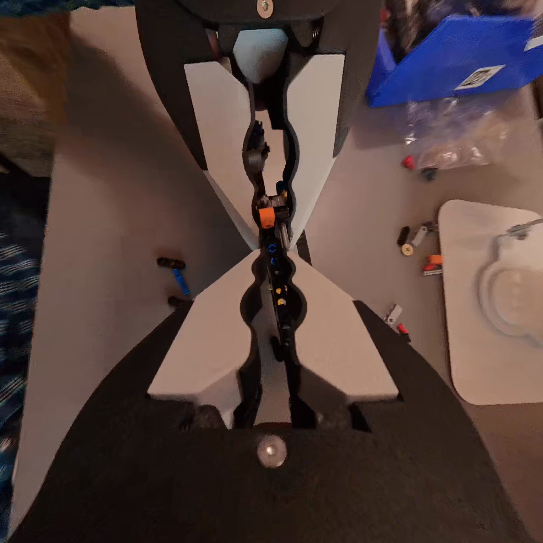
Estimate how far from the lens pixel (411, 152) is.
30.3cm.
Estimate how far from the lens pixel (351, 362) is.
7.1cm.
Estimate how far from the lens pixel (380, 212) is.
28.0cm.
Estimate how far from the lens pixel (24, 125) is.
92.8cm.
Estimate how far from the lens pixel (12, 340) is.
21.5cm.
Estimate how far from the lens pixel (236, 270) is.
11.1cm.
